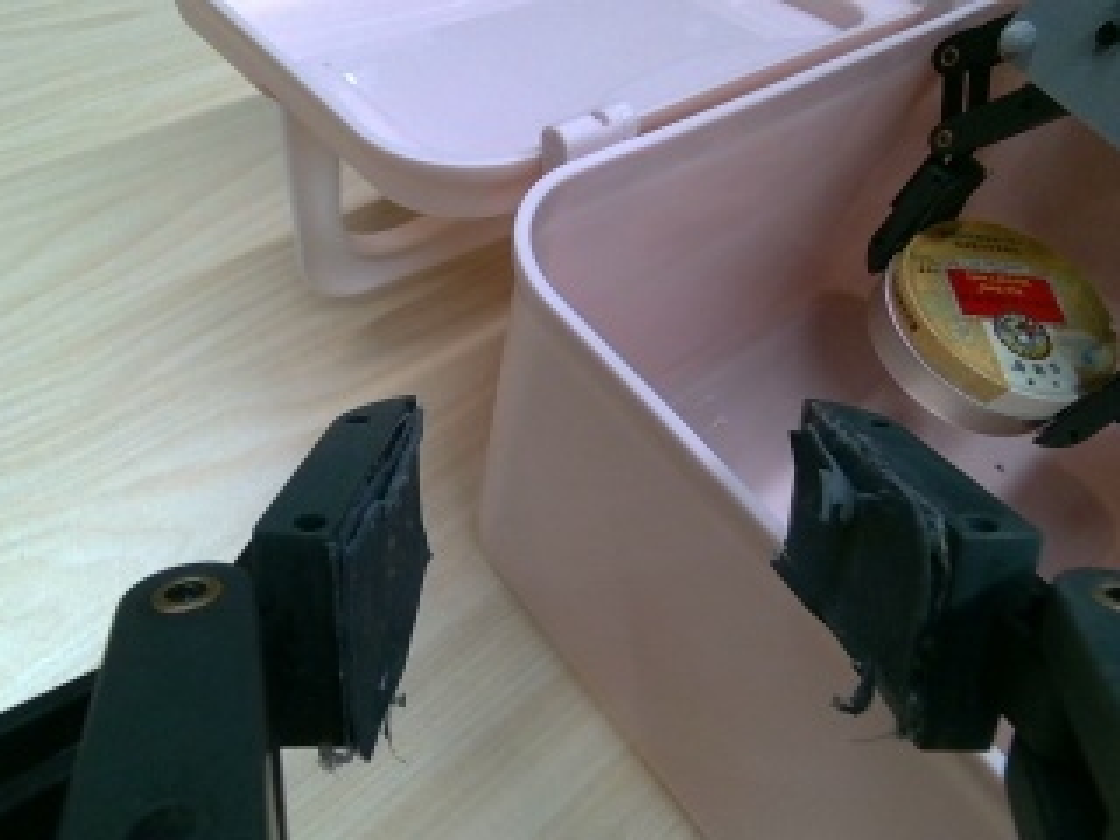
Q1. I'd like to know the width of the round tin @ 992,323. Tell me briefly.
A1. Best guess: 6.3 cm.

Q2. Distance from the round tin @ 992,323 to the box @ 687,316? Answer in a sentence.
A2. It comes to 9.0 cm.

